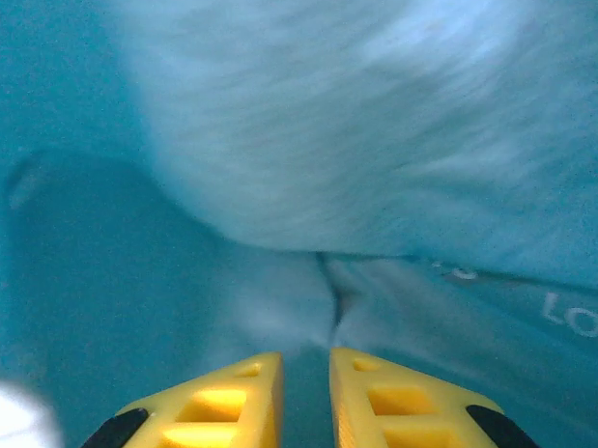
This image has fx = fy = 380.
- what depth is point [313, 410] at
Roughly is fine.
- 12 centimeters
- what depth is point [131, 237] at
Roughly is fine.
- 16 centimeters
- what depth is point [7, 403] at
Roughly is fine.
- 12 centimeters
